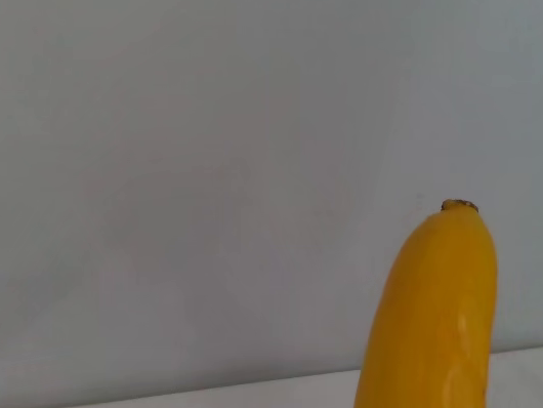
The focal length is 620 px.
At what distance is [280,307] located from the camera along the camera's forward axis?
17.62 inches

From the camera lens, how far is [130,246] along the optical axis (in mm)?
357

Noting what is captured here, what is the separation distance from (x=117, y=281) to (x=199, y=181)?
0.08m

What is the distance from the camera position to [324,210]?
0.41m

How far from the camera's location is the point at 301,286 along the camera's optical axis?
0.44 metres

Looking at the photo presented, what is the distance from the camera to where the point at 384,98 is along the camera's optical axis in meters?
0.38

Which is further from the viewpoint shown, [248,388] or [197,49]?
[248,388]

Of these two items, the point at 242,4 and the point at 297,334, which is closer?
the point at 242,4

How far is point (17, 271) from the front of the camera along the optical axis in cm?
33.4

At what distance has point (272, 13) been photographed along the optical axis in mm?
314

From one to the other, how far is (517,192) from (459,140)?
94 millimetres

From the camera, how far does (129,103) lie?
1.018 feet

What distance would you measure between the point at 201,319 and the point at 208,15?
207mm

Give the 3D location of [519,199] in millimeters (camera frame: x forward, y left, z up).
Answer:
(495, -194, 4)

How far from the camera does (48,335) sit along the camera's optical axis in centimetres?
37.0

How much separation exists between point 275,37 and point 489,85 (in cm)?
16.2

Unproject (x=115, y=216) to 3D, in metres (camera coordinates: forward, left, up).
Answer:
(0.341, 0.085, -0.007)

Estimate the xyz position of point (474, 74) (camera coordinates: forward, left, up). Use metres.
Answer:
(0.394, -0.127, 0.081)

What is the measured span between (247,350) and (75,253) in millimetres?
169

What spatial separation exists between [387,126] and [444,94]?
0.04 meters
